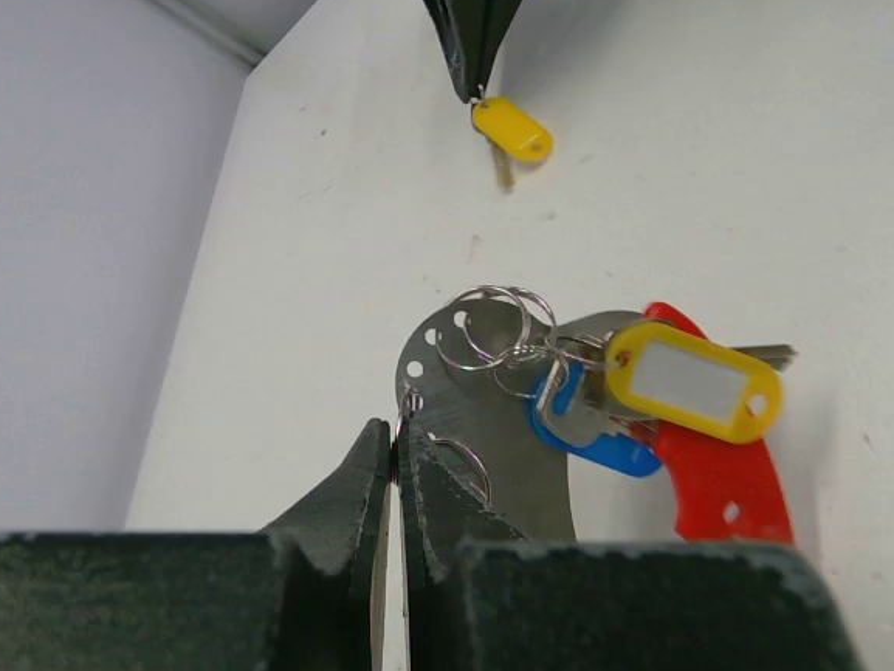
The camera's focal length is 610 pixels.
Subtracting the camera distance of the yellow-tagged key at pixel column 696, row 383 from that of the yellow tag at pixel column 502, row 123, is the result positive or negative? Answer in JSON.
Answer: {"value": "positive"}
Does the left half of the photo contain more or less of the blue tag at pixel column 620, row 453 than the right half? Answer in JSON.
Answer: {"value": "less"}
In a mirrored, selfie-style preview of this shot, which way from the yellow-tagged key at pixel column 696, row 383 is the yellow tag at pixel column 502, row 123: left or right? Answer in JSON.
Answer: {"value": "right"}
Which way, right or left, should the view swing so the shot moves off the yellow-tagged key at pixel column 696, row 383 and onto the yellow tag at pixel column 502, row 123? Answer in JSON.
Answer: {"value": "left"}
